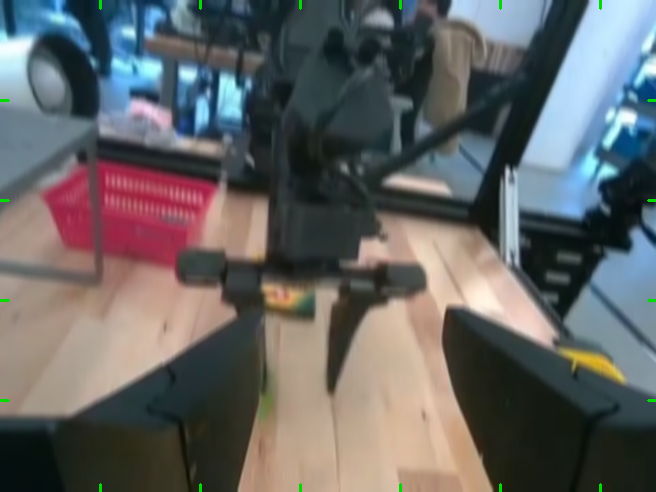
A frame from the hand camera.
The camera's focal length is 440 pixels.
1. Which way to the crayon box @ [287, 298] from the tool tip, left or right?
left
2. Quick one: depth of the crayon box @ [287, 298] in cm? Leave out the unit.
44.6
